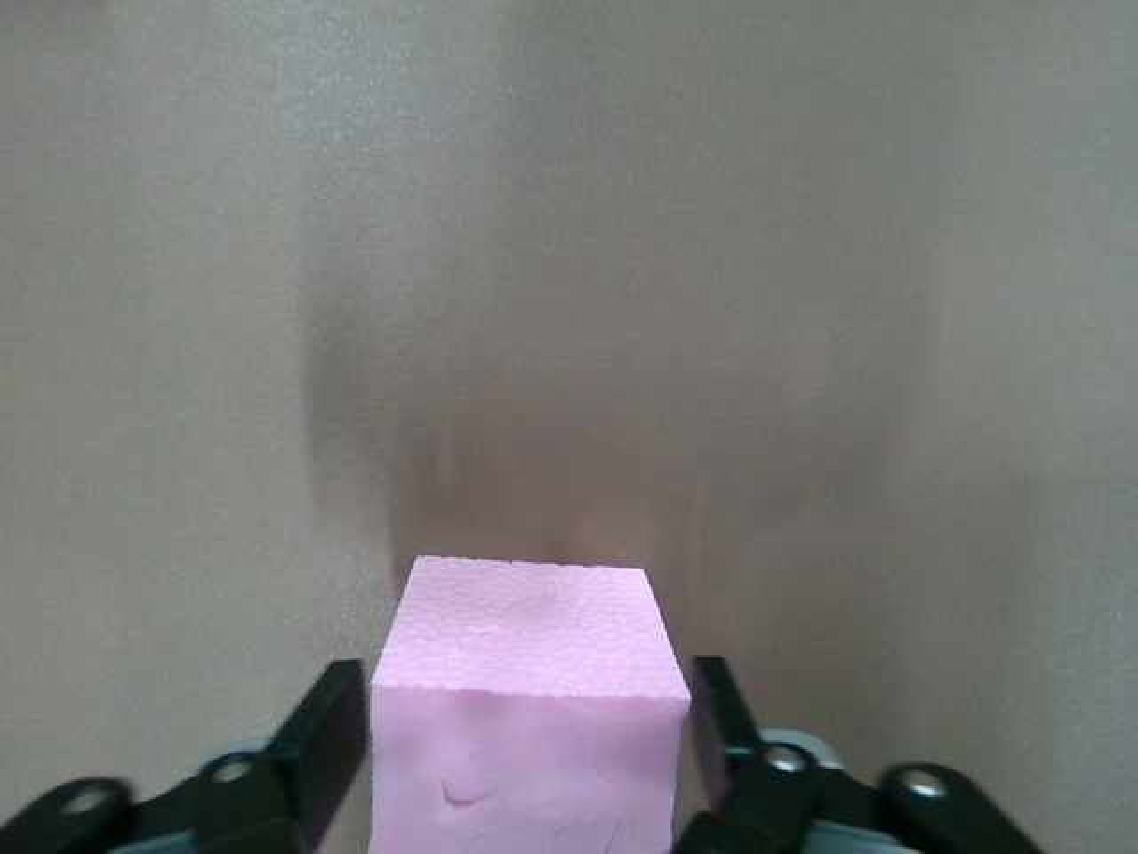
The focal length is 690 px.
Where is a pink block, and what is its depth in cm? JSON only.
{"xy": [530, 698], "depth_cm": 11.8}
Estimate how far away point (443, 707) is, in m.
0.118
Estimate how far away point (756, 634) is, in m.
0.190
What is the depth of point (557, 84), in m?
0.156
